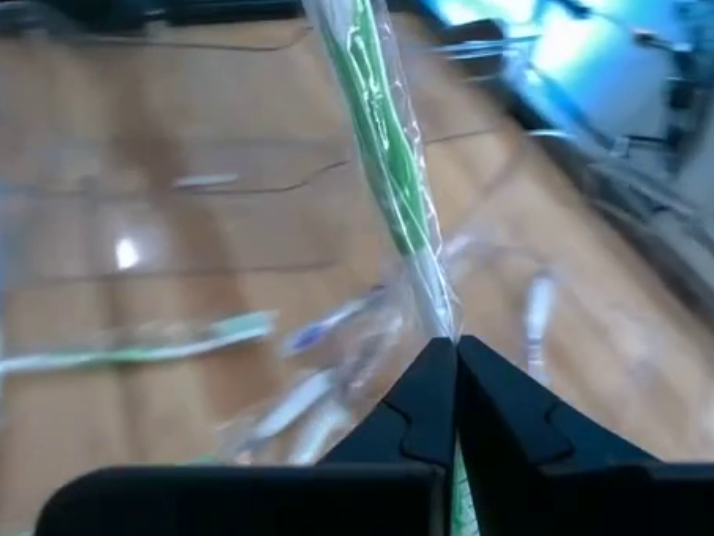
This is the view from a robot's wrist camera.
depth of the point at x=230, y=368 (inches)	12.7
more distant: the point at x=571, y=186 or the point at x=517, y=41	point at x=517, y=41
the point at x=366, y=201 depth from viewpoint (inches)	16.8
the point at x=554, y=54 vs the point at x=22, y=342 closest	point at x=22, y=342
